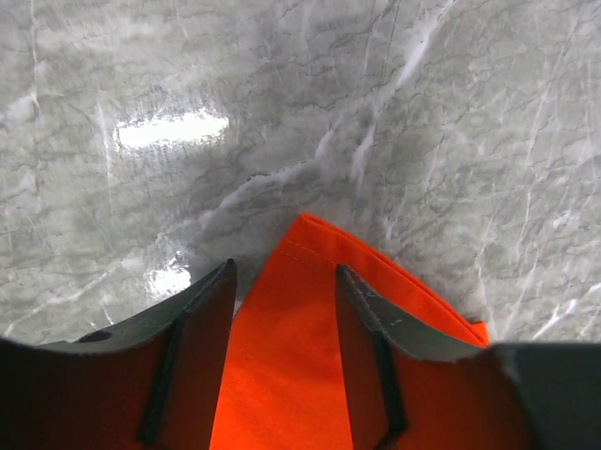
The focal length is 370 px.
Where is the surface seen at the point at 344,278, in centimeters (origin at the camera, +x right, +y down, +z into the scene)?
(1.5, 1.8, 12.5)

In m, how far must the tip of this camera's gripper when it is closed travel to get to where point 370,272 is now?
0.037

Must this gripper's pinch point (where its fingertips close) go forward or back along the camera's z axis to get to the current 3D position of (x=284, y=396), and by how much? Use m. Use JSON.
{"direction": "forward", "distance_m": 0.023}

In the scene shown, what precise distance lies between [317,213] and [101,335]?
9.3cm

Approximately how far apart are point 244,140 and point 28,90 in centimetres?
7.5

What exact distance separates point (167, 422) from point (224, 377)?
0.316ft

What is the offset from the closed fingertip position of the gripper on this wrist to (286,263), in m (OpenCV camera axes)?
(0.001, -0.002, 0.005)

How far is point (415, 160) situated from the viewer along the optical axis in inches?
5.81

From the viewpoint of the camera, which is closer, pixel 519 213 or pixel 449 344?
pixel 449 344

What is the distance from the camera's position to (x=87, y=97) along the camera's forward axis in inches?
5.01

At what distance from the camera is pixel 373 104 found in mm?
139

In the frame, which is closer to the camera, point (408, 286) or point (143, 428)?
point (143, 428)

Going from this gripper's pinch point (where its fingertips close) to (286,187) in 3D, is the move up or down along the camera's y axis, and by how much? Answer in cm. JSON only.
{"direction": "up", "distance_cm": 3.4}

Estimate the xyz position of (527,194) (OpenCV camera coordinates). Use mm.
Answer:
(99, -14, 158)

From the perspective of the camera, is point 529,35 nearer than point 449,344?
No

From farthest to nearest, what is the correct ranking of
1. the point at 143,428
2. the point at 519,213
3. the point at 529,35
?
1. the point at 519,213
2. the point at 529,35
3. the point at 143,428

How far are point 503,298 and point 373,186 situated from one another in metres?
0.088

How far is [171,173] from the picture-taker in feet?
0.454

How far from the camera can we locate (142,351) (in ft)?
0.211

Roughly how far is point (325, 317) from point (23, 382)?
129 mm

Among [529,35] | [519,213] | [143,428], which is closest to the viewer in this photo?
[143,428]

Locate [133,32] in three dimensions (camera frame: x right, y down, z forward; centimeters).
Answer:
(-5.6, -6.6, 12.3)

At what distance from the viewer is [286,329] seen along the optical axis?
16.3 cm

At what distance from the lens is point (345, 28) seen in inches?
5.11

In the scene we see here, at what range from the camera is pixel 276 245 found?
15.2 centimetres

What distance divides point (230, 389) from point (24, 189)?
11.9 centimetres

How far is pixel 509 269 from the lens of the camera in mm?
168
